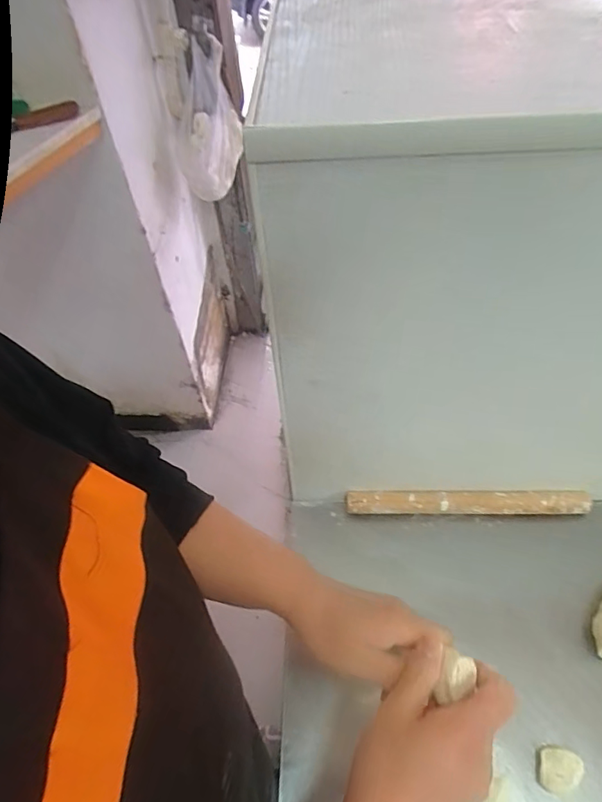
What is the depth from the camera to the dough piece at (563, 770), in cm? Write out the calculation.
Edge pixels: (558, 746), (558, 796)
Real span across the view ≈ 4.3 cm
Span in the image = 796 - 746 = 50 px
Focal length ≈ 500 px
Distance = focal length * real span / span in the image = 500 * 4.3 / 50 = 43.0 cm
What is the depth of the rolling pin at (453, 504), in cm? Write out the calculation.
Edge pixels: (344, 502), (593, 502)
Real span across the view ≈ 28.4 cm
Span in the image = 593 - 344 = 249 px
Distance = focal length * real span / span in the image = 500 * 28.4 / 249 = 57.0 cm
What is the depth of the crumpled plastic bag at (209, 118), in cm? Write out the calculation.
Edge pixels: (210, 34), (209, 202)
Real span across the view ≈ 40.6 cm
Span in the image = sqrt((210 - 209)^2 + (202 - 34)^2) = 168 px
Distance = focal length * real span / span in the image = 500 * 40.6 / 168 = 120.8 cm
